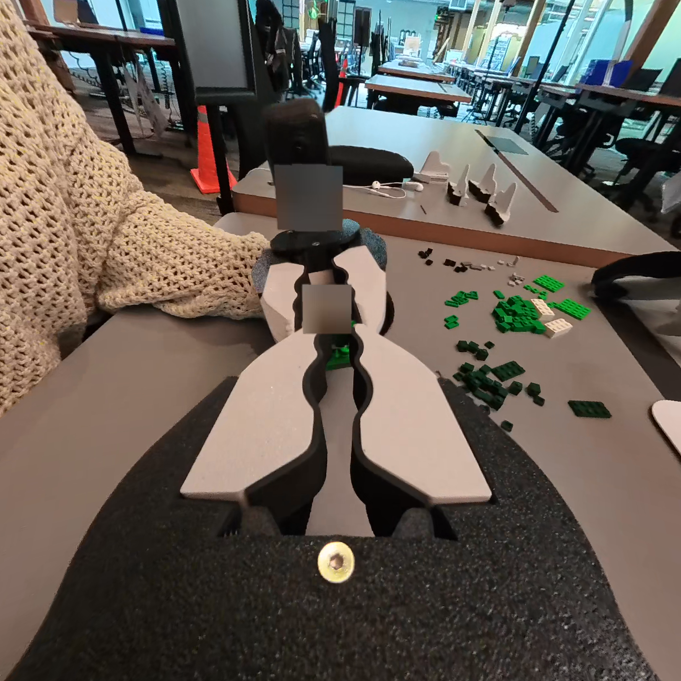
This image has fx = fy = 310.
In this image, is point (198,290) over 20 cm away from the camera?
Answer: yes
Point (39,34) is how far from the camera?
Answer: about 246.7 cm
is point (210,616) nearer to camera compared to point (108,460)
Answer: yes
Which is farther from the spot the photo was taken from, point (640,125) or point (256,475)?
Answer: point (640,125)
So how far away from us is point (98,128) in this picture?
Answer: about 323.3 cm
